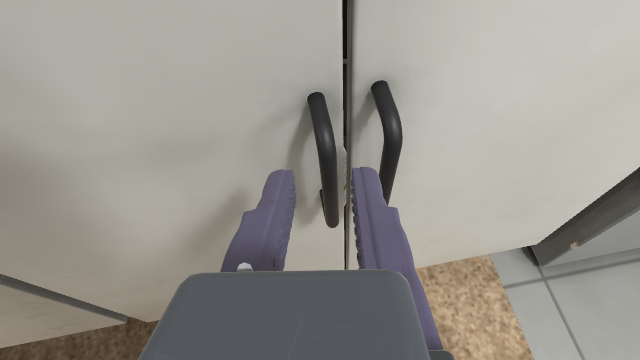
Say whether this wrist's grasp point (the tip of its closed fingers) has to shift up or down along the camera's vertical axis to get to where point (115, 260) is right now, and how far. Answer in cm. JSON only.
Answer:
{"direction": "down", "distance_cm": 7.3}

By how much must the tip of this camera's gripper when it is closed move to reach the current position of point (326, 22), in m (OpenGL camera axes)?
(0.001, 0.072, 0.005)

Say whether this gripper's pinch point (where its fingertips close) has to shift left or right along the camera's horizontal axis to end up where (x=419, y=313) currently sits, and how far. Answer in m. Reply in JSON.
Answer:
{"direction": "right", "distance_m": 0.021}

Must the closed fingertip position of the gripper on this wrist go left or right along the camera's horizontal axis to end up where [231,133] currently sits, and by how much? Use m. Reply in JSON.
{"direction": "left", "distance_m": 0.054}

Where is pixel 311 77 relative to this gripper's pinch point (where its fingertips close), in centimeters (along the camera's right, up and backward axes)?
(-0.6, 5.5, -2.2)

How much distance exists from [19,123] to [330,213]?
0.18m

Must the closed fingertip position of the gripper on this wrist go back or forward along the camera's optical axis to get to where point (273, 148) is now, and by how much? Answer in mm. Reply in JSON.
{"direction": "forward", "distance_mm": 69}

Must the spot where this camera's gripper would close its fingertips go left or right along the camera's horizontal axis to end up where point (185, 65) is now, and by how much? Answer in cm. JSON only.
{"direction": "left", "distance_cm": 6.4}

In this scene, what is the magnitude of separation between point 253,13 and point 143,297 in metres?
0.41

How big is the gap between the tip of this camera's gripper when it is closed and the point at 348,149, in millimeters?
99

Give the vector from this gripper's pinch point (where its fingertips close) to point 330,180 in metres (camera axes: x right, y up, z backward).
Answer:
(0.004, 0.002, -0.043)

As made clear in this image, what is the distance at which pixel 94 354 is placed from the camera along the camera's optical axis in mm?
637

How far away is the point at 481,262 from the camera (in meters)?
0.68

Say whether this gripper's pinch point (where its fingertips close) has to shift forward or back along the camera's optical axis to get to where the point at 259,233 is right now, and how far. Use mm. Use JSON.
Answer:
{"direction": "back", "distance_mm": 52}

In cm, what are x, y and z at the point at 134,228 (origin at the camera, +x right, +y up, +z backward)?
(-14.9, -3.9, -29.6)

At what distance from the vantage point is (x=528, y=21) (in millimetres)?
185

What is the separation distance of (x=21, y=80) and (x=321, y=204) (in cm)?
21.7

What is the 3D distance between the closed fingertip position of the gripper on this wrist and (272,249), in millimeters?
63

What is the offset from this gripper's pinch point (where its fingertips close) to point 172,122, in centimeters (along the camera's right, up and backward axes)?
(-8.2, 3.4, -3.2)

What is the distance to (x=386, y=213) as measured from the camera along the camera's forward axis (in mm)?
125
